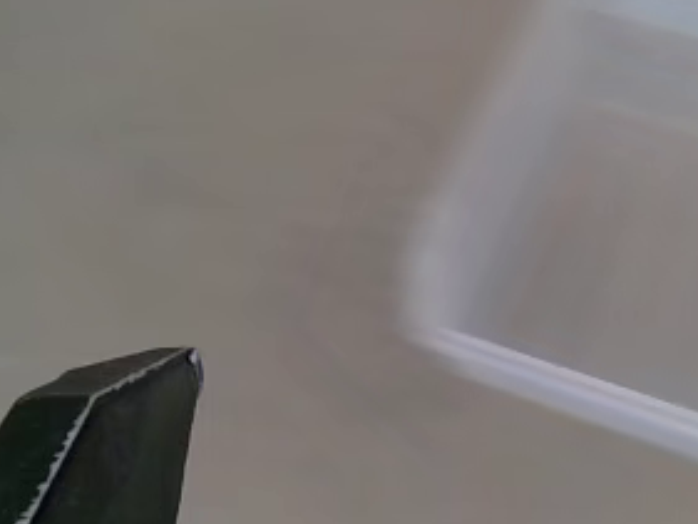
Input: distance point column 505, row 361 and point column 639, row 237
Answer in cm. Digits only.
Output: 5.0
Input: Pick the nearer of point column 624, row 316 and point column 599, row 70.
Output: point column 624, row 316
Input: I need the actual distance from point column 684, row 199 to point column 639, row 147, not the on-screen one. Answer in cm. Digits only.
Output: 2.0
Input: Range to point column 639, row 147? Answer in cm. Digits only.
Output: 25.9
